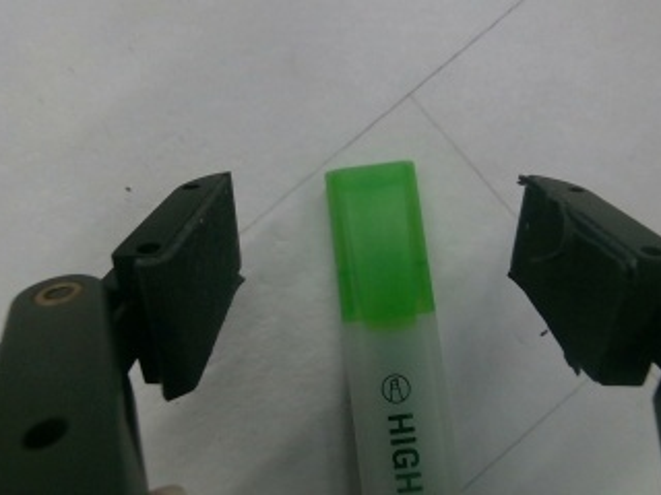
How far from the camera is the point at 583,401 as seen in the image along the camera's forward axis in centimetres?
12.3

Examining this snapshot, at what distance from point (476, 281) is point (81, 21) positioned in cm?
14.2

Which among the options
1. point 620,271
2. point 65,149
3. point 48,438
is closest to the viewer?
point 48,438

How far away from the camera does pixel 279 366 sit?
0.420 feet

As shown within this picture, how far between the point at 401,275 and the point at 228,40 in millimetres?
88

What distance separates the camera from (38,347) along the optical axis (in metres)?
0.06

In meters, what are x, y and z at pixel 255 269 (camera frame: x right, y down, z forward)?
(-0.022, 0.006, 0.130)

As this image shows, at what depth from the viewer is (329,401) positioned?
127 millimetres

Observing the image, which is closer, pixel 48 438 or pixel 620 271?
pixel 48 438

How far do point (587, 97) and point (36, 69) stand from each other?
6.53 inches

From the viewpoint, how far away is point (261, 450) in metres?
0.13

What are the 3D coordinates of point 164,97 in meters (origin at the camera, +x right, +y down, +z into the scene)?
(-0.050, -0.045, 0.135)

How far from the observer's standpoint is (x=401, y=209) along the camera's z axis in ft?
0.38

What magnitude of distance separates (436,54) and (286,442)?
0.12 metres

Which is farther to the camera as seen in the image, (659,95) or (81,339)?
(659,95)

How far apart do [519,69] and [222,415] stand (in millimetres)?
134

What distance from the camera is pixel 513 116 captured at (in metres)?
0.13

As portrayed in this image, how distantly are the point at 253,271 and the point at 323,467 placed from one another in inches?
2.32

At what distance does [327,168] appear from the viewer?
0.431 ft

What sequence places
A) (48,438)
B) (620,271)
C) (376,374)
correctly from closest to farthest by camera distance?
1. (48,438)
2. (620,271)
3. (376,374)

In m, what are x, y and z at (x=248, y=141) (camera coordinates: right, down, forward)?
(-0.024, -0.031, 0.133)

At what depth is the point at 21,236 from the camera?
134mm

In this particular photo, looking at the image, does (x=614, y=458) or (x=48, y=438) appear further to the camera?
(x=614, y=458)
